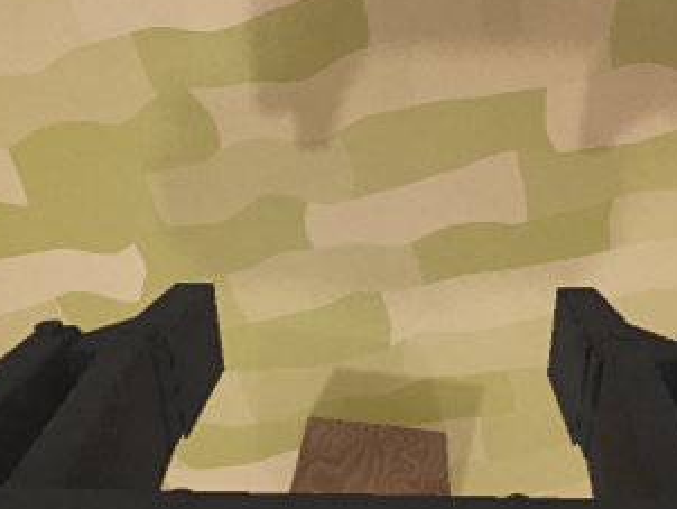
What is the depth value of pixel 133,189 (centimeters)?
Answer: 21.4
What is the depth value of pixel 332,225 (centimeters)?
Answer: 21.1
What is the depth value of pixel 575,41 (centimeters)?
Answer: 18.1
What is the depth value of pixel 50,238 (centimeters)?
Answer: 22.5
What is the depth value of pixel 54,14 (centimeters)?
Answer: 19.7
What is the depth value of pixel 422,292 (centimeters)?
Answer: 21.6
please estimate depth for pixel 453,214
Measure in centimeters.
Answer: 20.4
